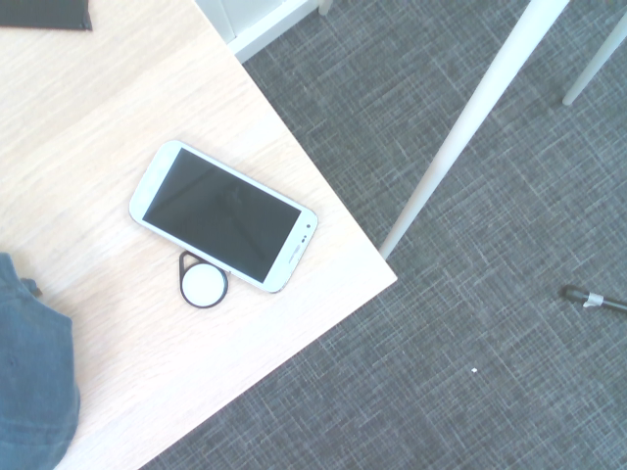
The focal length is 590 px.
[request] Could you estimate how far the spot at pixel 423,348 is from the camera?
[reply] Estimated at 117.6 cm.
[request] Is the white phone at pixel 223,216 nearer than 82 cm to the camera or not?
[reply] yes
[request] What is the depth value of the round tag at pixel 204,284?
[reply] The camera is 44.1 cm from the round tag at pixel 204,284.
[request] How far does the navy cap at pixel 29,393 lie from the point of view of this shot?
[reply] Around 37.1 cm.
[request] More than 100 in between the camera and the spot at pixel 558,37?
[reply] no
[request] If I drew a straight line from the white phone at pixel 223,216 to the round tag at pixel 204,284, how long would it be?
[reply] Approximately 5.3 cm.
